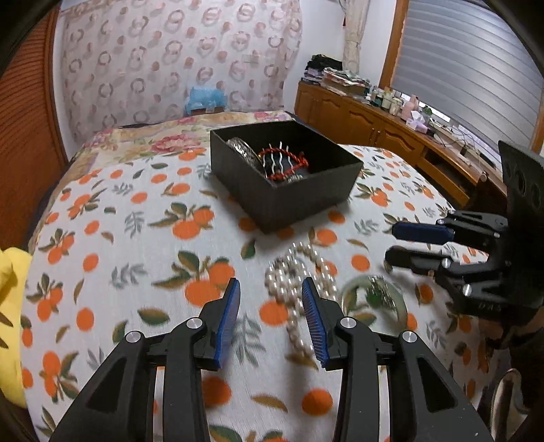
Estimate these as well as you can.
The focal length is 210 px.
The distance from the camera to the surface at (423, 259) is 12 centimetres.
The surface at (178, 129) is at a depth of 102 centimetres.
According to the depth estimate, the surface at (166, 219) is 19 centimetres from the camera.
